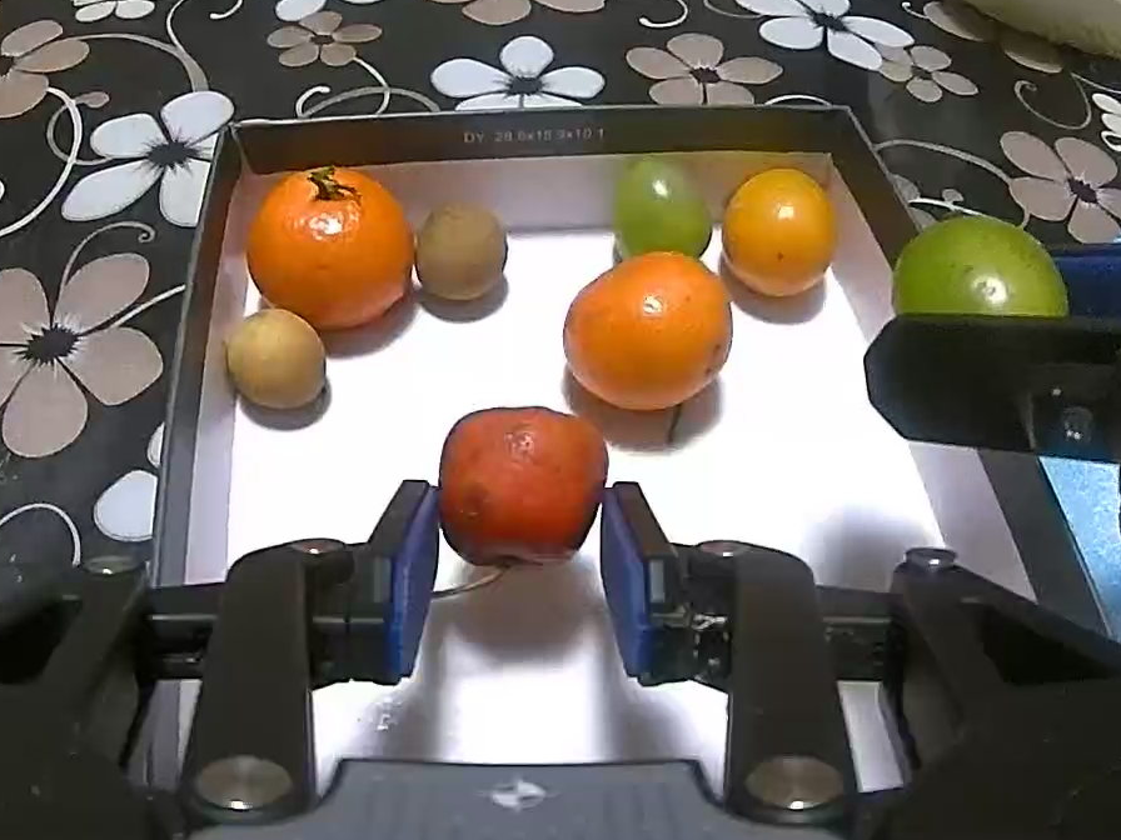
- After rotating the image 360 degrees, does the red fruit at (521, 484) appear to the left of the smaller orange fruit at (776, 231)?
A) yes B) no
- A
- A vertical partition drawn in the image halfway between the red fruit at (521, 484) and the smaller orange fruit at (776, 231) splits the picture in two. Which part holds the smaller orange fruit at (776, 231): right or left?
A) left B) right
- B
